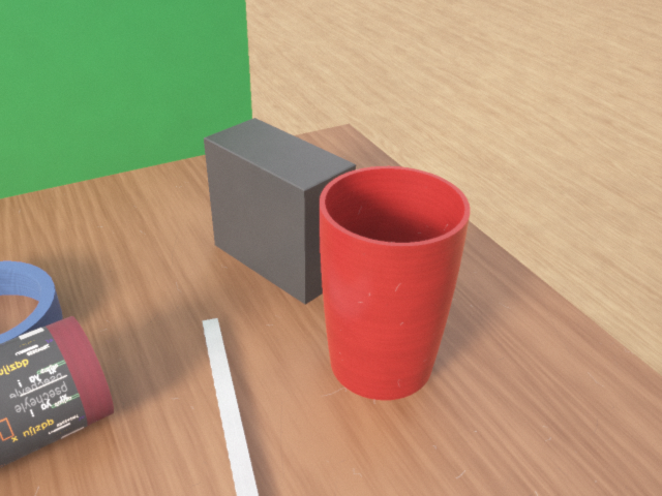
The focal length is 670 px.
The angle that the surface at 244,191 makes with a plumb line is 0 deg.
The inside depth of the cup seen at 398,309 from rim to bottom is 118 millimetres.
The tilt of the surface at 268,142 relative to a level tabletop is 0 deg.
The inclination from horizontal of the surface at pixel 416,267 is 89 deg.
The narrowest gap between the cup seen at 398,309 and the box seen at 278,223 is 34 millimetres.
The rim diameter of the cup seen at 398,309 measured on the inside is 75 millimetres.
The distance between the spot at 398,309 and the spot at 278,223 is 133 millimetres.
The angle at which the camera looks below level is 36 deg.
